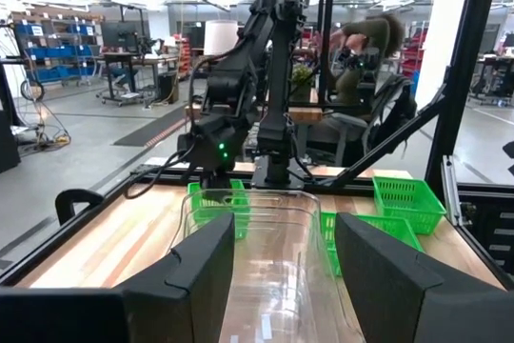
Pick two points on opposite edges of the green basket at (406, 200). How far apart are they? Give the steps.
Physical size ≈ 16.5 cm
Edge pixels: (373, 182), (440, 217)
Size in pixels = √((440 − 373)² + (217 − 182)²) = 76 px
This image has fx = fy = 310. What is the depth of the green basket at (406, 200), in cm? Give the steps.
Depth = focal length × physical size / size in pixels = 310 × 16.5 / 76 = 67.3 cm
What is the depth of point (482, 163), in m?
3.110
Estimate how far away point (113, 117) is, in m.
4.832
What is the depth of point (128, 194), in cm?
74.1
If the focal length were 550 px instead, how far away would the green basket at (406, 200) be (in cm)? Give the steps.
Depth = focal length × physical size / size in pixels = 550 × 16.5 / 76 = 119.4 cm
